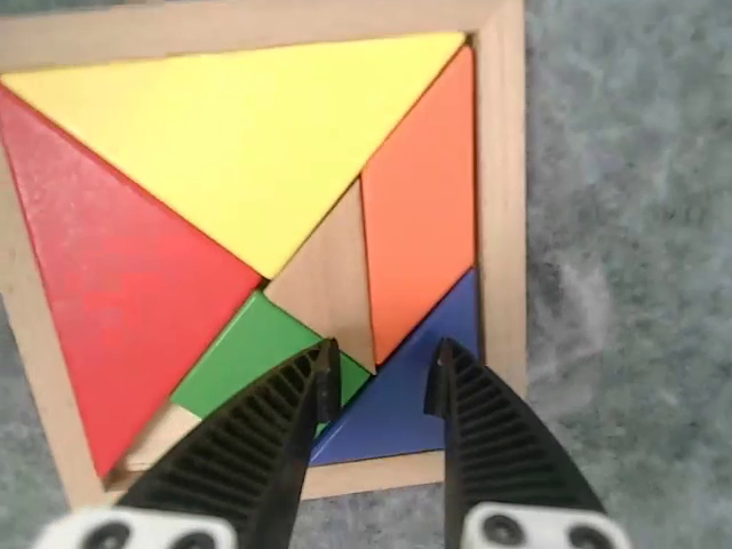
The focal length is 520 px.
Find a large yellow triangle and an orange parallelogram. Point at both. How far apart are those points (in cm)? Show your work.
Large yellow triangle: at (252, 137), depth ≈ 11.8 cm
Orange parallelogram: at (418, 206), depth ≈ 12.5 cm
Offset in the image plane ≈ 4.1 cm
Depth offset = 12.5 − 11.8 = 0.7 cm
Straight-line distance = √(offset in the image plane² + depth offset²) = √(4.1² + 0.7²) = 4.2 cm
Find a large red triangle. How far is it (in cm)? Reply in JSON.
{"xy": [103, 286], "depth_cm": 12.4}
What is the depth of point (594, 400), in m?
0.150
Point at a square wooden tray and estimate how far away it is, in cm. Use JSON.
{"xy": [503, 172], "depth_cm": 12.4}
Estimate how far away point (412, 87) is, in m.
0.117
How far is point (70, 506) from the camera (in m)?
0.141
